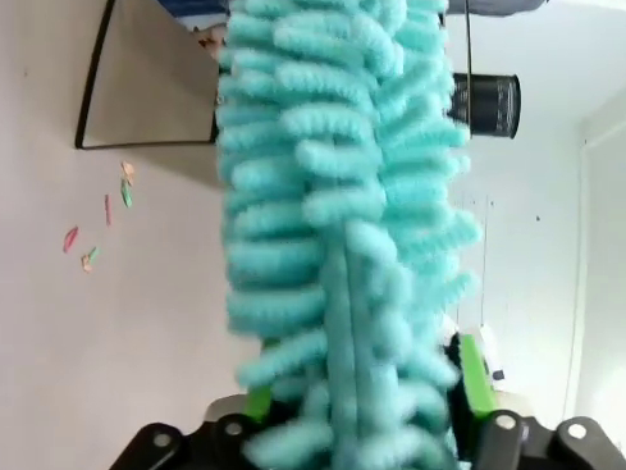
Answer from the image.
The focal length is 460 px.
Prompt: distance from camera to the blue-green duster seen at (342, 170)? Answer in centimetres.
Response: around 11.2 centimetres

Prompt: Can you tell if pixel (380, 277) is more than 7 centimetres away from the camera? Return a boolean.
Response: true

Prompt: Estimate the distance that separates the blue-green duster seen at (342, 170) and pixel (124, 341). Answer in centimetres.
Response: around 49.0 centimetres

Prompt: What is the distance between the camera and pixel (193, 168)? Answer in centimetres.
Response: around 70.5 centimetres

